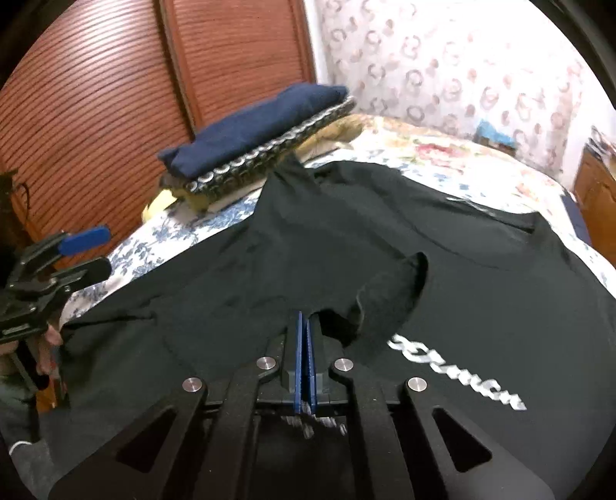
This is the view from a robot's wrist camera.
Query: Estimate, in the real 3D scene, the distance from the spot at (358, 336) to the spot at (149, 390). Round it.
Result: 6 inches
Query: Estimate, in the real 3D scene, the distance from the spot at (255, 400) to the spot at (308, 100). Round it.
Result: 13 inches
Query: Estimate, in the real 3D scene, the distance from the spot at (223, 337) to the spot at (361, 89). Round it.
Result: 86 inches
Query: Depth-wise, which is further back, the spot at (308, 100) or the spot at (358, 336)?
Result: the spot at (308, 100)
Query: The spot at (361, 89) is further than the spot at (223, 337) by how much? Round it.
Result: 59 inches
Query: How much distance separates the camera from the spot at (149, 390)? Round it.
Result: 5 inches
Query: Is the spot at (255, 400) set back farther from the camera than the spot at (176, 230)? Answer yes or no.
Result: no
